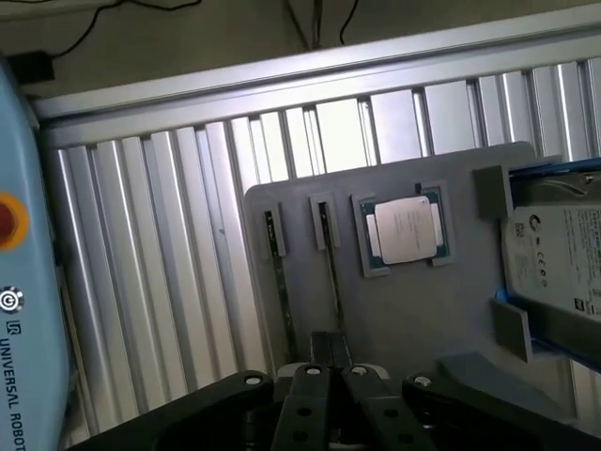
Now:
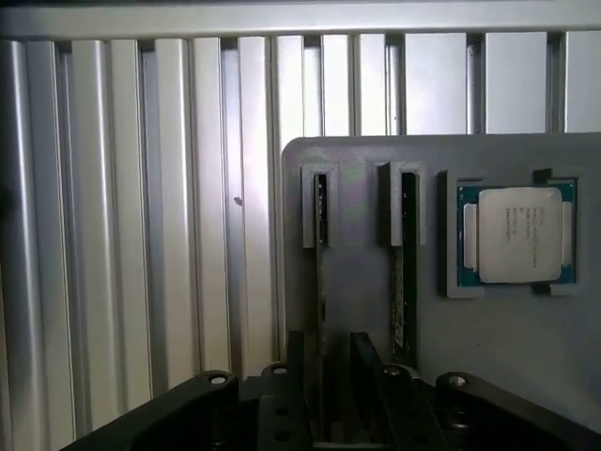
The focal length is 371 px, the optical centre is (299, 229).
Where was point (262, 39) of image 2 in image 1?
[221, 123]
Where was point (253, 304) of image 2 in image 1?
[241, 300]
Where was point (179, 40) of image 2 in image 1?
[166, 132]
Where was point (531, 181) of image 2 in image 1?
[413, 192]
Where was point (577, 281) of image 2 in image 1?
[450, 254]
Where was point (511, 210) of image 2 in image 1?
[397, 215]
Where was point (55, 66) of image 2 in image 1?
[88, 161]
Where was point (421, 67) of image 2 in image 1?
[330, 124]
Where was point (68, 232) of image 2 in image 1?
[111, 269]
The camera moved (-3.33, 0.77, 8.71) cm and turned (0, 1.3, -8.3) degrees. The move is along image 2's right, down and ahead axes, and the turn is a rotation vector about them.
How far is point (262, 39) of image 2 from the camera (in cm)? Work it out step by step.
Same point in image 1: (221, 123)
Lens distortion: small
With the camera's turn undone = (221, 123) rotated by (0, -1.3, 8.3) degrees = (228, 112)
Shift in y = 112 - 39 = 73 px
Pixels from centre = 112 - 229 = -117 px
Depth = (focal length * move down - pixels from centre * move ahead) / shift = (371 * 0.77 - (-117) * 8.71) / 73 = (285.67 - (-1019.07)) / 73 = 1304.74 / 73 = 17.9 cm
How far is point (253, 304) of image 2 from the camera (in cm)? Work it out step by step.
Same point in image 1: (241, 300)
Lens distortion: small
With the camera's turn undone = (241, 300) rotated by (0, -1.3, 8.3) degrees = (223, 291)
Shift in x = 223 - 253 = -30 px
Pixels from centre = 223 - 299 = -76 px
Depth = (focal length * move right - pixels from centre * move ahead) / shift = (371 * (-3.33) - (-76) * 8.71) / (-30) = (-1235.43 - (-661.96)) / (-30) = -573.47 / (-30) = 19.1 cm
